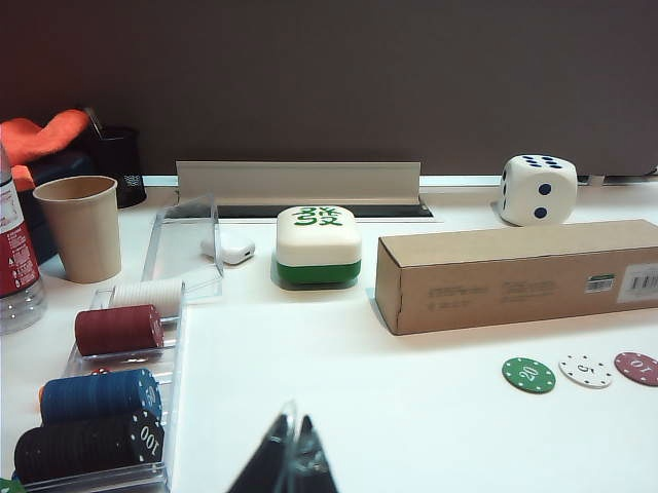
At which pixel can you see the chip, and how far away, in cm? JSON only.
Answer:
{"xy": [528, 375], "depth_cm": 36.1}

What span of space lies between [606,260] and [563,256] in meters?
0.044

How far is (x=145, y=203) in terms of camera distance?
0.685 m

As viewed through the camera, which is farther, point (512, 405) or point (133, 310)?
point (133, 310)

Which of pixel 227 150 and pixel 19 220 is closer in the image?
pixel 19 220

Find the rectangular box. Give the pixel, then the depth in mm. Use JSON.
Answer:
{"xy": [519, 273], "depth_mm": 405}

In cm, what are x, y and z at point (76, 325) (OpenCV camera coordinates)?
(-19.4, 5.7, 34.9)

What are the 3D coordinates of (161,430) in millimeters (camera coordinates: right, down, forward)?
(-105, 109, 279)

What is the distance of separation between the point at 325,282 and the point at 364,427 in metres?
0.192

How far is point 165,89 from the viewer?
0.666 metres

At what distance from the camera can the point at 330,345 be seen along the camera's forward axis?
0.391 m

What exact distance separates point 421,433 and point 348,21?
0.550 m

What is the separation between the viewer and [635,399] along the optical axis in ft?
1.123

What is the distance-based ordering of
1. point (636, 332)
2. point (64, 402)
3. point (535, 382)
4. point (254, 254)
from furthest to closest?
point (254, 254)
point (636, 332)
point (535, 382)
point (64, 402)

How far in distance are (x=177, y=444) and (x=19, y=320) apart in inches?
8.23

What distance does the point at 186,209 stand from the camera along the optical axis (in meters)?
0.657

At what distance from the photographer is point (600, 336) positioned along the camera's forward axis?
41.1cm

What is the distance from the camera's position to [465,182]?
0.789m

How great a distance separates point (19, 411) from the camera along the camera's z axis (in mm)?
322
